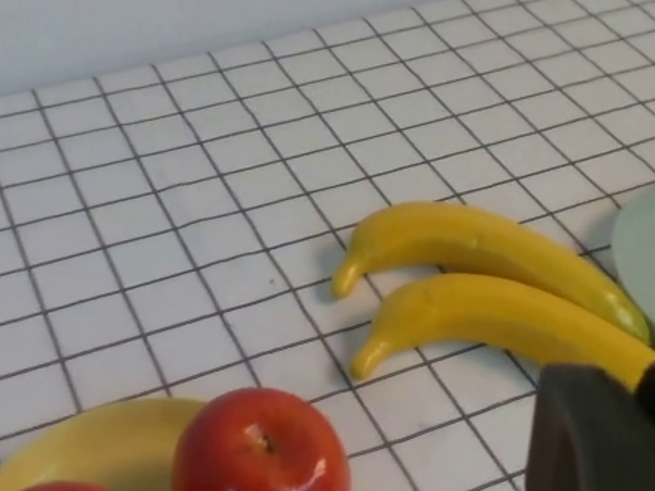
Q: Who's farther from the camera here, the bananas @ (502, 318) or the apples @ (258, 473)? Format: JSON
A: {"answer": "bananas"}
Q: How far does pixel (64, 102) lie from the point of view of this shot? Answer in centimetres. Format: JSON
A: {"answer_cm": 68.4}
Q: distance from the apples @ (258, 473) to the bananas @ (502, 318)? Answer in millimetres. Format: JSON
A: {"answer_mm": 190}
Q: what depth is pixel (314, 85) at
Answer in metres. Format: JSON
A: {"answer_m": 0.714}
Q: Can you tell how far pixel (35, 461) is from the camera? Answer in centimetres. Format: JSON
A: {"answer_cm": 44.1}
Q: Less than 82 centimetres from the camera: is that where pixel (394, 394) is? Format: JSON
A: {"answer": true}
